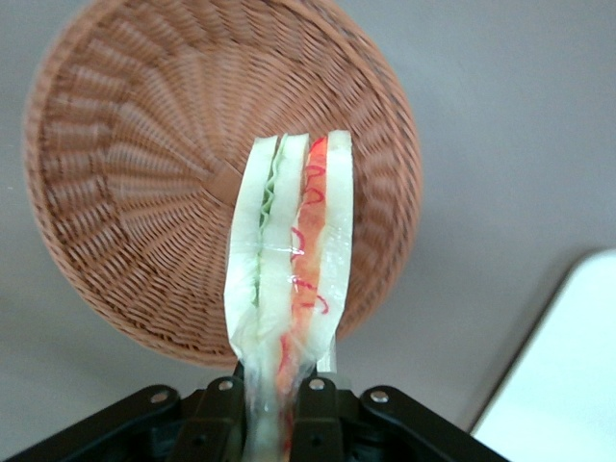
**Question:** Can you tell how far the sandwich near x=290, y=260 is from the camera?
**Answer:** approx. 0.143 m

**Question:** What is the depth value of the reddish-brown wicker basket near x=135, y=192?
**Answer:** approx. 0.320 m

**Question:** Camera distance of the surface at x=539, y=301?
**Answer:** approx. 0.331 m

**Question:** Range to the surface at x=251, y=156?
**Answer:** approx. 0.174 m

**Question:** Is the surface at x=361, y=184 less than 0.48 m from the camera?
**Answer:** yep

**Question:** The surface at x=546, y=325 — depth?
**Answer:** approx. 0.332 m

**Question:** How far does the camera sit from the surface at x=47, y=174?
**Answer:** approx. 0.282 m

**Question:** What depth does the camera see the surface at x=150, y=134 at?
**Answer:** approx. 0.307 m

